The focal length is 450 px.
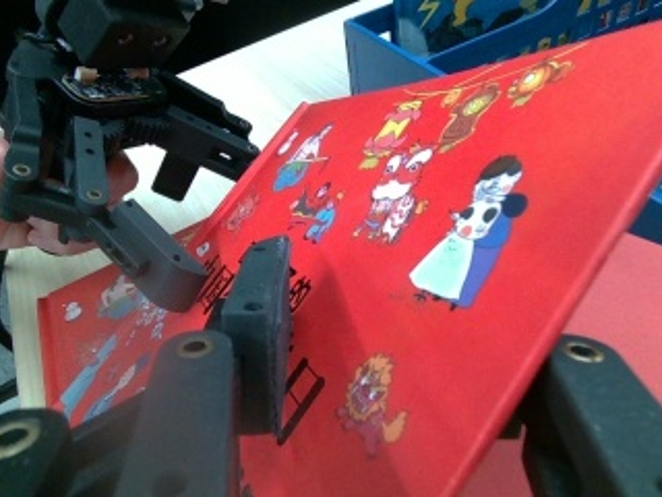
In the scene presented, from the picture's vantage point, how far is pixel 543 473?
6.4cm

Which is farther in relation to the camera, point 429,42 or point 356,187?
point 429,42

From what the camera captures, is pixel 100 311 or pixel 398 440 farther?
pixel 100 311

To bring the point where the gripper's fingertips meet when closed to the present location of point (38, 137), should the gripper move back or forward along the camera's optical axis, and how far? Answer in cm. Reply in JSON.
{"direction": "forward", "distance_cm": 4.1}

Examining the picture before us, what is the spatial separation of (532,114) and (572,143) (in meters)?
0.01

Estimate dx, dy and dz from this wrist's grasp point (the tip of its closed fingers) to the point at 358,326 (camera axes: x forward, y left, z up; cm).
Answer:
(-2.9, 0.1, -0.8)

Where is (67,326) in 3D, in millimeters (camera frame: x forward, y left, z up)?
(251, 150, -44)

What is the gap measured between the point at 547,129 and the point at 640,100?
0.045 feet

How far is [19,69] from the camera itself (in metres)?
0.17

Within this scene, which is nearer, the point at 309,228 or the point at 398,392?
the point at 398,392

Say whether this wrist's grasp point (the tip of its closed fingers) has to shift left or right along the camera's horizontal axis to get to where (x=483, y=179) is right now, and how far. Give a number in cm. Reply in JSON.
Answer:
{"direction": "right", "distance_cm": 2.2}

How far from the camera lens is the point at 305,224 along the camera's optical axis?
0.451ft

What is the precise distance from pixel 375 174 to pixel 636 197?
67 mm

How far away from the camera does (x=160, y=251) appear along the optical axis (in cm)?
14.9

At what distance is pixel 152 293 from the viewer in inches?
6.33

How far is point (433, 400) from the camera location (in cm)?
6.4

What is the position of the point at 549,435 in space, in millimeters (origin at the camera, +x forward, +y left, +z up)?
(66, -32, -27)

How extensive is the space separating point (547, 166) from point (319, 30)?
1.675 ft

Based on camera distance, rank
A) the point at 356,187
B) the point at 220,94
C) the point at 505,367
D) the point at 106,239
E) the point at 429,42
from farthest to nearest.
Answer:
the point at 220,94
the point at 429,42
the point at 106,239
the point at 356,187
the point at 505,367

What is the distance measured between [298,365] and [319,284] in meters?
0.02

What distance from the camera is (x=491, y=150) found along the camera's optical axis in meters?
0.09

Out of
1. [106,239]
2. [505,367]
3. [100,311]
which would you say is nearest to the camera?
[505,367]

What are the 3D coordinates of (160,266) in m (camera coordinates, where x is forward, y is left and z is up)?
(0.150, 0.058, -0.006)

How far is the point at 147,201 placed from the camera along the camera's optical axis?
0.35 metres

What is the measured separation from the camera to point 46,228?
22.5 cm

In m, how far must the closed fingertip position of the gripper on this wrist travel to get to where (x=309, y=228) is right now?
0.03

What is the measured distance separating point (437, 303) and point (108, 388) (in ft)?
0.56
